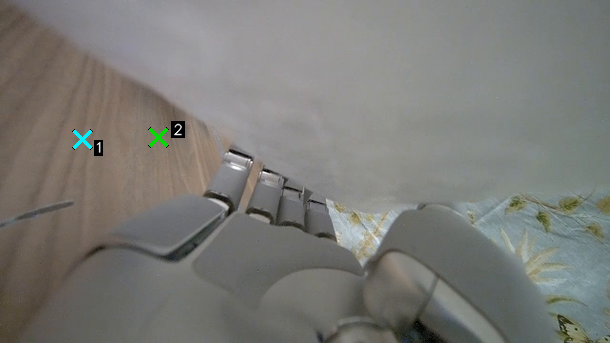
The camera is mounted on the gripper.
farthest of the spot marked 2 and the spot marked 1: spot marked 2
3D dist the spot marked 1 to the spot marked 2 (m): 0.06
